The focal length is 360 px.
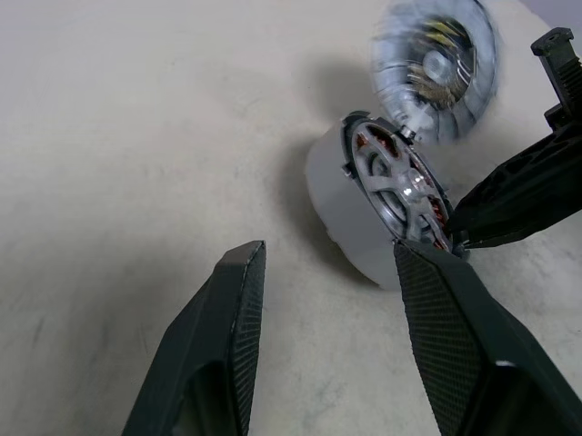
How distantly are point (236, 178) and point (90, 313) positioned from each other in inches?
3.68

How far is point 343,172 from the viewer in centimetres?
15.4

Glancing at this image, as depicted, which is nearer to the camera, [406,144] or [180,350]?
[180,350]

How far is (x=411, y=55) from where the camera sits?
7.54 inches

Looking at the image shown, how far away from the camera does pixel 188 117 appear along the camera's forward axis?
8.00 inches

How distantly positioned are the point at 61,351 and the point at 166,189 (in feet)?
0.267

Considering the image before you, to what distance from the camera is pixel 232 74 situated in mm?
236

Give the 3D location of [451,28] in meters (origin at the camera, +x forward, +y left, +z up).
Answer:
(0.182, -0.082, 0.098)

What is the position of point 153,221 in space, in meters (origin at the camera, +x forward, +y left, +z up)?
(0.161, 0.062, -0.001)

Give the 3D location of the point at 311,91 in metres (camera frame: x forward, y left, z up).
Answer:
(0.253, -0.014, 0.091)

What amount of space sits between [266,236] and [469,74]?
0.441ft

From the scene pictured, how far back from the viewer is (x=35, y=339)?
0.121 meters

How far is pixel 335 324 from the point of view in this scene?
163 mm

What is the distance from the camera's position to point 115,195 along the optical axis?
0.530 feet

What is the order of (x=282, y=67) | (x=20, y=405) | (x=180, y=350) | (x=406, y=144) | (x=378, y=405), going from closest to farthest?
1. (x=180, y=350)
2. (x=20, y=405)
3. (x=378, y=405)
4. (x=406, y=144)
5. (x=282, y=67)

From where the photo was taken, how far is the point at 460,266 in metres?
0.075

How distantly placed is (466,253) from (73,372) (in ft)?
0.608

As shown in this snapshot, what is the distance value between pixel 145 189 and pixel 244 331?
4.77 inches

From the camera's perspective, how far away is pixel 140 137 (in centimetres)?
18.5

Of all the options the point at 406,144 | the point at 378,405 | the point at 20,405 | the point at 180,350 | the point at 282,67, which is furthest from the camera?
the point at 282,67

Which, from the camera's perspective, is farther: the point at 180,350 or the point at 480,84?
the point at 480,84

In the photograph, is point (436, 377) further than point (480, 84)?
No

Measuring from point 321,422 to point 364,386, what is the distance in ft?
0.081
